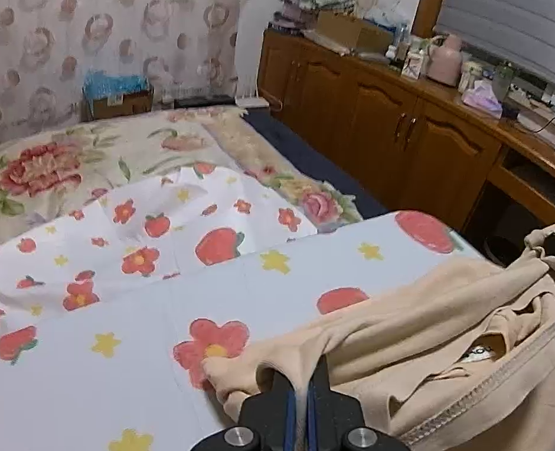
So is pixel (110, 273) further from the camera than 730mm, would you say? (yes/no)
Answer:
no
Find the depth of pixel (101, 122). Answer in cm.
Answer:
112.8cm
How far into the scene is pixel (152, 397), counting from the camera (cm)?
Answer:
18.5cm
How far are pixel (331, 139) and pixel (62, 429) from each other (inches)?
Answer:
67.2in
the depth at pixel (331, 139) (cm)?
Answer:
173.4cm
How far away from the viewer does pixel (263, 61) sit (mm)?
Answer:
2044mm
